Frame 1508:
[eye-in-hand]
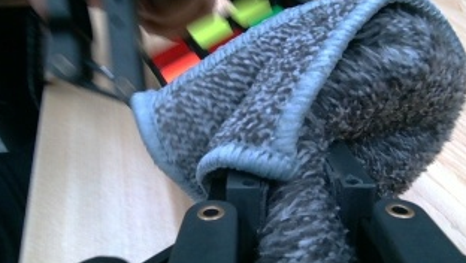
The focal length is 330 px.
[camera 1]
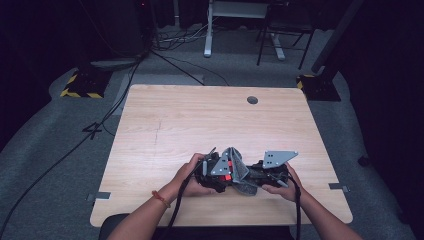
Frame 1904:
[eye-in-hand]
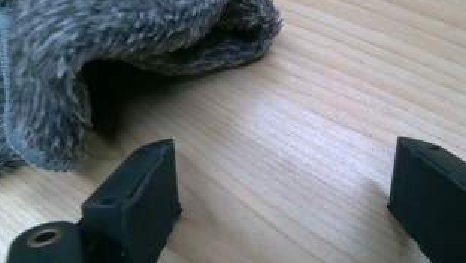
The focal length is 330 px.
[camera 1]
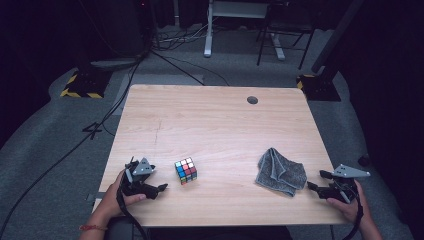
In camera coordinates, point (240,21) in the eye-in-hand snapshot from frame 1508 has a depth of 12.8 centimeters.
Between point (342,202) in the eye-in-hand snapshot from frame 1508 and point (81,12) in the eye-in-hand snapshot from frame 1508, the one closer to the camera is point (342,202) in the eye-in-hand snapshot from frame 1508.
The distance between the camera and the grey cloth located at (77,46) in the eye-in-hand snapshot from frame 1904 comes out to 8.0 centimeters.
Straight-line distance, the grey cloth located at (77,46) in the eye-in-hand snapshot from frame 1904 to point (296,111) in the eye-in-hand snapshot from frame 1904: 7.9 centimeters.
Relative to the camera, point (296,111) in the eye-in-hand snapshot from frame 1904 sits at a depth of 12.7 centimeters.
